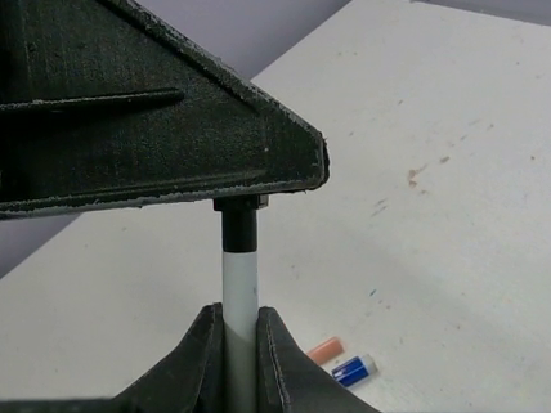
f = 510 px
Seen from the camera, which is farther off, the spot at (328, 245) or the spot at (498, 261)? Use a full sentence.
Checking the spot at (328, 245) against the spot at (498, 261), the farther from the camera turns out to be the spot at (328, 245).
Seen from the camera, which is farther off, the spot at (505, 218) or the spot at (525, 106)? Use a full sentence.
Checking the spot at (505, 218) against the spot at (525, 106), the farther from the camera turns out to be the spot at (525, 106).
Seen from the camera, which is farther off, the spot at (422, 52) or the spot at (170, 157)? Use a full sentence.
Checking the spot at (422, 52) against the spot at (170, 157), the farther from the camera turns out to be the spot at (422, 52).
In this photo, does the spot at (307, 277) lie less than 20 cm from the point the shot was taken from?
no
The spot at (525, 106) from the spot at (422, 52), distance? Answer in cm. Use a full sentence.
The real-world distance between the spot at (525, 106) and the spot at (422, 52) is approximately 15.1 cm.
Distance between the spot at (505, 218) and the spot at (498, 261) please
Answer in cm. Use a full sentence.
The distance from the spot at (505, 218) to the spot at (498, 261) is 4.3 cm.
